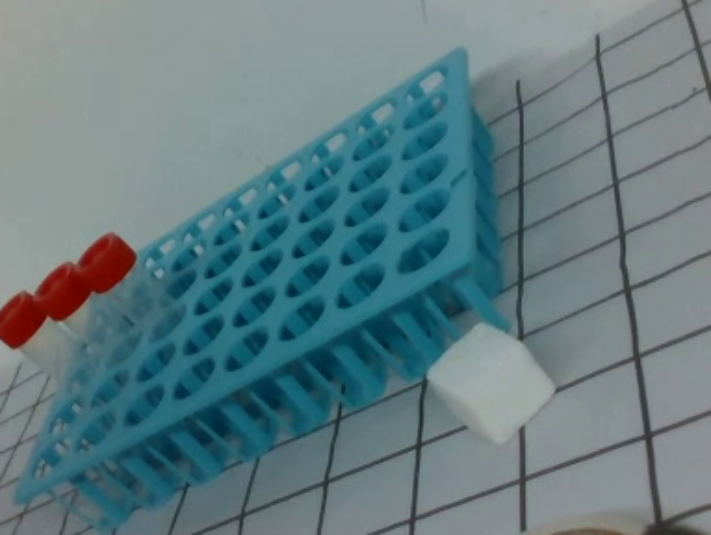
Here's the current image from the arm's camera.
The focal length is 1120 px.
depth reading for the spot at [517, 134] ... 55cm
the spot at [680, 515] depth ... 34cm
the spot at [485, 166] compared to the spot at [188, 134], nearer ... the spot at [485, 166]
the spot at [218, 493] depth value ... 49cm
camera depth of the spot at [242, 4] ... 58cm
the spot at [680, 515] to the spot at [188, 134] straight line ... 39cm
